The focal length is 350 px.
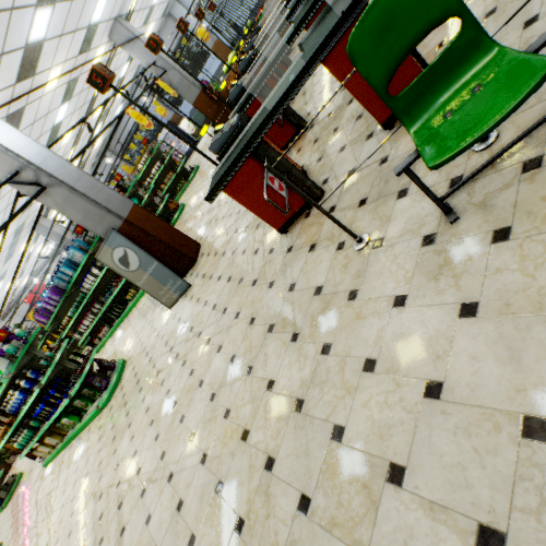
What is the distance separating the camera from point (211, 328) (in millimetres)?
4536

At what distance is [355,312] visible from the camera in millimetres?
2465

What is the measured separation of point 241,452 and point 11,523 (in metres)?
11.5

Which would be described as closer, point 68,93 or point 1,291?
point 68,93

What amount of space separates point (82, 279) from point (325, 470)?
11.0 m

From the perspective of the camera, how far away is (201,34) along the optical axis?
20.9 m

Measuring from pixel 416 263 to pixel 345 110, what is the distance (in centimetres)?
315

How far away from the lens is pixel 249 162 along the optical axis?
3.60 meters

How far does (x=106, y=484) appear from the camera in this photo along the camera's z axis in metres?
4.67

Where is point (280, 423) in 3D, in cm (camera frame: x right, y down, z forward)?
(5, 109, 246)

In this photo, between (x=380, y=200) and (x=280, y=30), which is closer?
(x=380, y=200)

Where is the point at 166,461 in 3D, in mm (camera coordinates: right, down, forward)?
(-1145, 2031, 3564)

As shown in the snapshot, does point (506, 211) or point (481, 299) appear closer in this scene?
point (481, 299)

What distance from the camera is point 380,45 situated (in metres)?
1.90

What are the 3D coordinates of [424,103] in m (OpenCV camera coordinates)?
(0.83, -0.93, 2.05)

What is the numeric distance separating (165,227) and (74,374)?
3604mm

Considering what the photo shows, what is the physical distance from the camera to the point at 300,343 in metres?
2.78

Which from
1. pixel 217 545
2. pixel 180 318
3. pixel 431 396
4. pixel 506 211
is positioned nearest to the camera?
pixel 431 396

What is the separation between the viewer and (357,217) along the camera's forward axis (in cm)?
310

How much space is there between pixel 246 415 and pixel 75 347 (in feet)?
60.1

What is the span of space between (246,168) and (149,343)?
465 centimetres

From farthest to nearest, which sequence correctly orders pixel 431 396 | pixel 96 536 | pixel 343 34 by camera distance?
pixel 96 536, pixel 343 34, pixel 431 396

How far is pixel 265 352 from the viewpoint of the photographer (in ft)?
10.3
